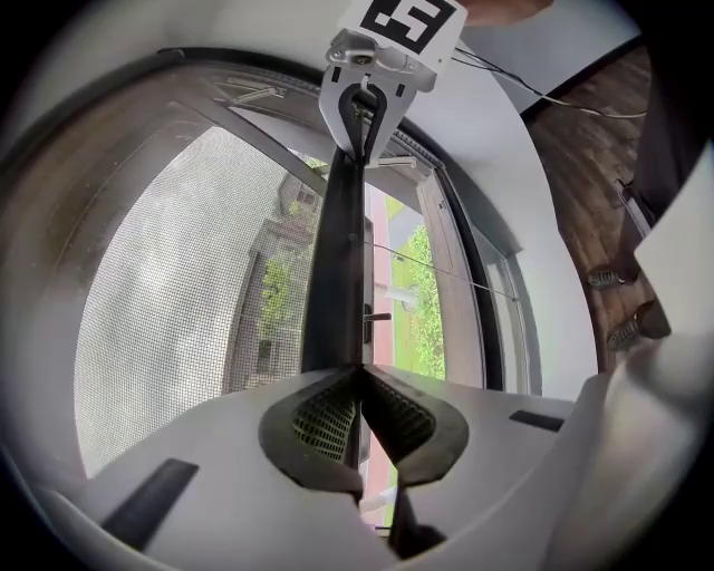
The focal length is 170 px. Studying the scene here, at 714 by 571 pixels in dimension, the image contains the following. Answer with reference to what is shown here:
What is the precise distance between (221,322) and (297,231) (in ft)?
0.91

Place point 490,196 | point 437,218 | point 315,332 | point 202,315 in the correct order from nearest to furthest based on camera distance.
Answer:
point 315,332 → point 202,315 → point 437,218 → point 490,196

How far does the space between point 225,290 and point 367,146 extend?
31.9 cm

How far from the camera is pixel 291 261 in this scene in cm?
38.0

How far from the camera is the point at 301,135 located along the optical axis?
1.181 ft

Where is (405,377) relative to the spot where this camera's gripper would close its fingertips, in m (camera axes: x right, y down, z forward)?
(0.019, -0.002, -0.024)

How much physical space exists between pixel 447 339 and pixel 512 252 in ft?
3.18

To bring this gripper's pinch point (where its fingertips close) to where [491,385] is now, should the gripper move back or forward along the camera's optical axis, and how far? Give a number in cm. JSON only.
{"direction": "forward", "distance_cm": 10.5}

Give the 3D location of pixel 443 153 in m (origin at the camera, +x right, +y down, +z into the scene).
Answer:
(0.263, -0.404, 0.401)

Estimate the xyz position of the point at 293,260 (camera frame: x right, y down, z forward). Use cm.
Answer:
(-15.1, -6.1, 38.6)

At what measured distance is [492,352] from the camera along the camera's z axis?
0.23 metres

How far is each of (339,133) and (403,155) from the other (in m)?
0.36

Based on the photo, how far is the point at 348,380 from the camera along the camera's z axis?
9.5cm

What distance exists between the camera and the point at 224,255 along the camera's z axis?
26.9 centimetres

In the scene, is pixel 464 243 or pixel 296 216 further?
pixel 296 216

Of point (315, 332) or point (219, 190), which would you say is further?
point (219, 190)

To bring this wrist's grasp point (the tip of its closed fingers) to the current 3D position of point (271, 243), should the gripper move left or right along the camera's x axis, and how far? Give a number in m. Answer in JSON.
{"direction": "left", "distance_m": 0.202}

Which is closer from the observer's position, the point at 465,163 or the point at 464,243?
the point at 464,243

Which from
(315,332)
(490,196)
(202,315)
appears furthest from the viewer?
(490,196)

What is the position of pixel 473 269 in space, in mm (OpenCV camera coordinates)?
(232, -33, 295)

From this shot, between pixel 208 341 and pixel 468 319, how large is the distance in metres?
0.47

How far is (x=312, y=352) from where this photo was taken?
108mm

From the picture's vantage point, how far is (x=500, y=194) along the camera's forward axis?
49.3 centimetres

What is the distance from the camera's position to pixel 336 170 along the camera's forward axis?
0.15 m

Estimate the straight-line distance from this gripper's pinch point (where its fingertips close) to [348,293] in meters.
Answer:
0.05

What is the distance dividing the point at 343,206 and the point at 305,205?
1.202 ft

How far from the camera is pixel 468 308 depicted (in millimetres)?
294
